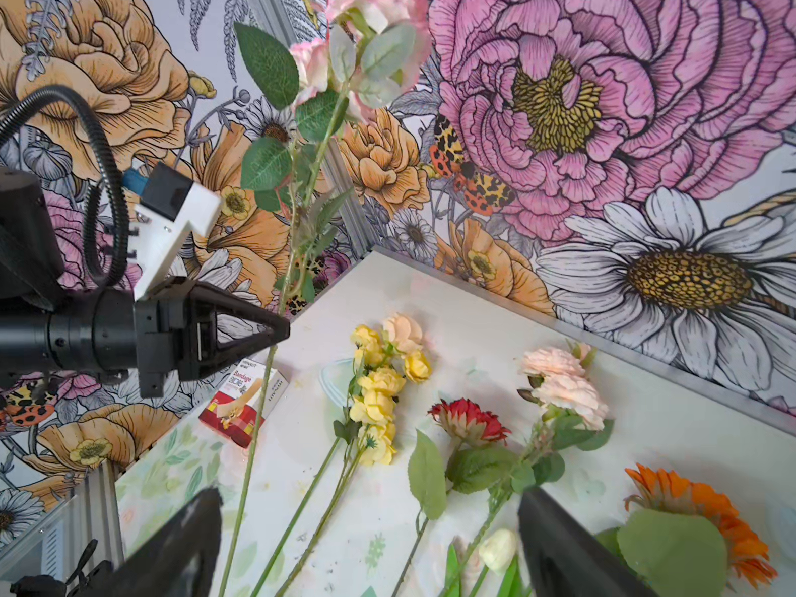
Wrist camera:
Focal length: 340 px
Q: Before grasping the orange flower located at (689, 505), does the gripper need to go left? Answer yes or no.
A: no
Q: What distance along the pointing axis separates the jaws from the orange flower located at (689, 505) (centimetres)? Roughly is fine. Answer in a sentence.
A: Only counting the approach direction, the orange flower located at (689, 505) is forward of the fingertip plane by 13 centimetres.
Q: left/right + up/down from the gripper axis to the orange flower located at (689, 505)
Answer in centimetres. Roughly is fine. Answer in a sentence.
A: To center the orange flower located at (689, 505) on the tool axis, the gripper moves 28 centimetres to the right and 19 centimetres down.
